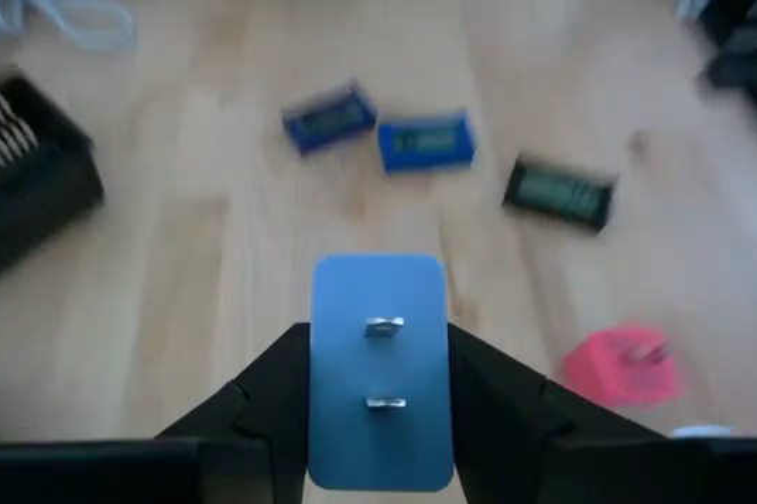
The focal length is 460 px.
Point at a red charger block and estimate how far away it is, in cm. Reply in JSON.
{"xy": [620, 366], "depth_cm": 20.4}
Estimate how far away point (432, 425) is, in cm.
8.4
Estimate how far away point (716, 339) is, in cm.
24.5
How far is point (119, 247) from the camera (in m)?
0.302
